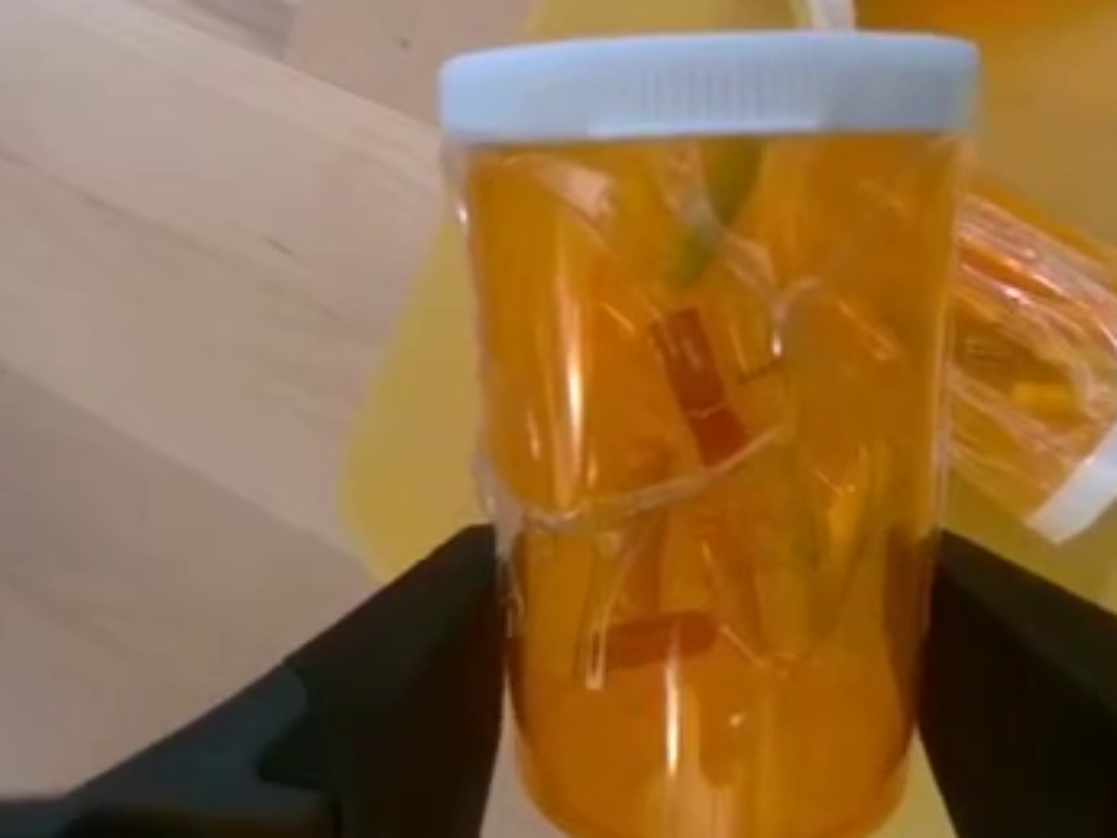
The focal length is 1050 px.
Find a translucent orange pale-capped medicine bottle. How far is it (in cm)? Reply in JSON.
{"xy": [710, 179], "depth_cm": 8.0}
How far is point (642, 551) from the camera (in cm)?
8.5
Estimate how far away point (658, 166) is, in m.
0.080
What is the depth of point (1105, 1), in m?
0.195
